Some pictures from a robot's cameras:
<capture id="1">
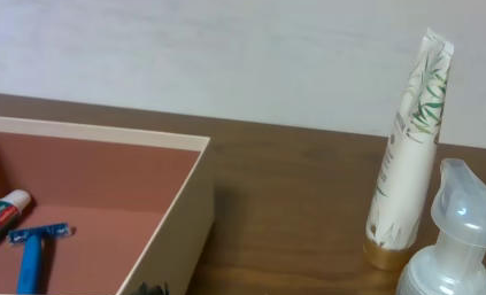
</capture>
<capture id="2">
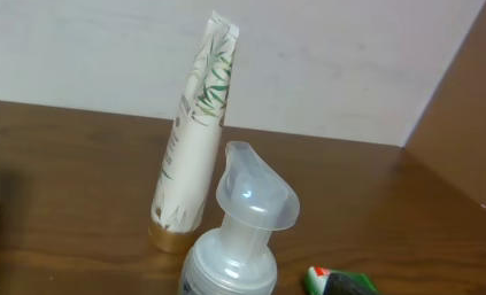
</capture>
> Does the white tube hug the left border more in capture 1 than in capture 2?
No.
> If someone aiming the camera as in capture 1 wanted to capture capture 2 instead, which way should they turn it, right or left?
Right.
